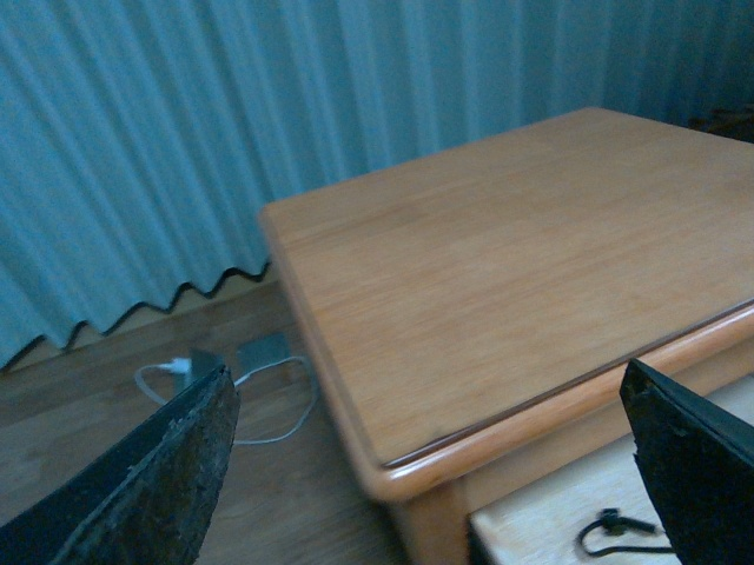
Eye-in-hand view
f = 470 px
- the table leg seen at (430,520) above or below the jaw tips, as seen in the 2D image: Below.
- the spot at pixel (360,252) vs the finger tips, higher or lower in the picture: Higher.
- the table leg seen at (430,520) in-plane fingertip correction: 2.4 cm to the right, then 21.0 cm down.
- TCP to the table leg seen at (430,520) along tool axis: 10.5 cm.
